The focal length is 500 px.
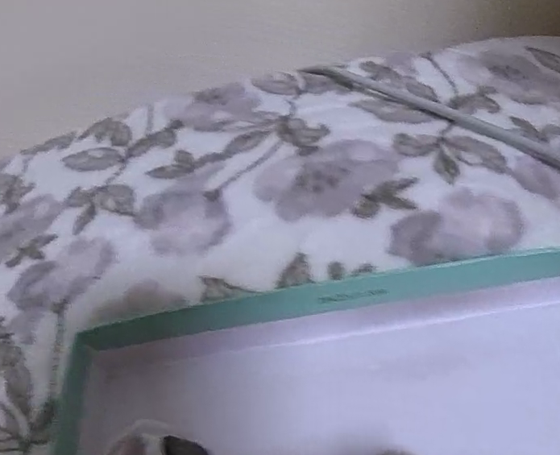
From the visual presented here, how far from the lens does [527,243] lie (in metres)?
0.210

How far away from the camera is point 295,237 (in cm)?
23.8

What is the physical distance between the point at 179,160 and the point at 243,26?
122 mm

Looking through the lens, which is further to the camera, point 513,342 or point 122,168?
point 122,168

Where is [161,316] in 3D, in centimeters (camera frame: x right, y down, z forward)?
(-4.6, 3.4, 18.7)

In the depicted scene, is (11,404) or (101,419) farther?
(11,404)

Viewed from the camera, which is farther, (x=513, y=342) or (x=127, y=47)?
(x=127, y=47)

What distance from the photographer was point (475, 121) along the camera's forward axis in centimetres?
26.7

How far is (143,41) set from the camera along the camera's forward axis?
0.346 meters

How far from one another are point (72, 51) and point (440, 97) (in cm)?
26.4

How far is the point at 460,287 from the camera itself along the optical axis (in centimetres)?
18.0

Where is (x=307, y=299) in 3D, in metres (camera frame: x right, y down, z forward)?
(0.010, 0.027, 0.183)

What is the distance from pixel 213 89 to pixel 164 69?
0.041 m

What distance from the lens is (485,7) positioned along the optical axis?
344 mm

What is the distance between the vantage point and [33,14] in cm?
32.0

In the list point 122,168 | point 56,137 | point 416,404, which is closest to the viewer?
point 416,404

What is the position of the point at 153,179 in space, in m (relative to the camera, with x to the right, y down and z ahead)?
(-0.076, -0.031, 0.296)

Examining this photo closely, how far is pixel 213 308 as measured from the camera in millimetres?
186

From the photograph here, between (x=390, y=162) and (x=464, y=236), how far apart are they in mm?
63

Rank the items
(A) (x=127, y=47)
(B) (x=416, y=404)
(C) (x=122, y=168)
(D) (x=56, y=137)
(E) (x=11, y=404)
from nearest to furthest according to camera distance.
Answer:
(B) (x=416, y=404) < (E) (x=11, y=404) < (C) (x=122, y=168) < (A) (x=127, y=47) < (D) (x=56, y=137)

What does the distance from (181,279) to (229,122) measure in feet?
0.420

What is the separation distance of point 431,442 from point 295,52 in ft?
0.966

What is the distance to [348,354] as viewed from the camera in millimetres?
186
